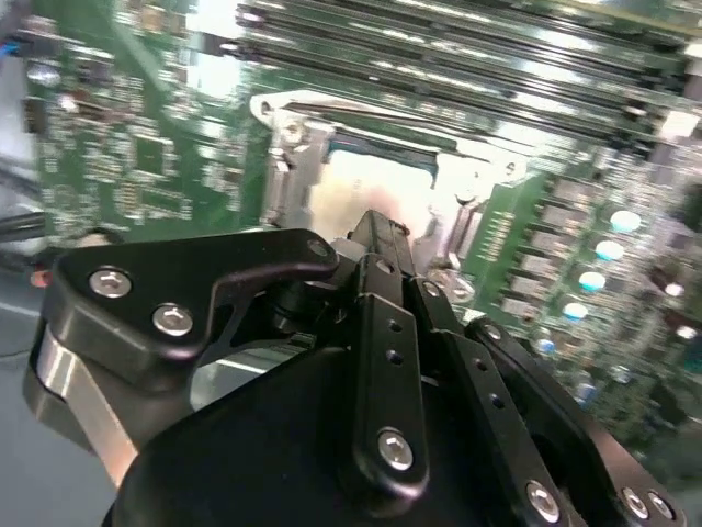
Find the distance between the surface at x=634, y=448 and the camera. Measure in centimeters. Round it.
22cm from the camera.

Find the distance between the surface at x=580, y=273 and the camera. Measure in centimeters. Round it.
18cm from the camera.

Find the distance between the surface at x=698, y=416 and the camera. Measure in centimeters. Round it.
18cm from the camera.

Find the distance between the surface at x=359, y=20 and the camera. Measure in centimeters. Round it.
15cm from the camera.

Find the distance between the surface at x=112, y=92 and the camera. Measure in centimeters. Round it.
17cm from the camera.

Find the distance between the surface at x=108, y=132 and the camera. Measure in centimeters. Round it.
18cm from the camera.

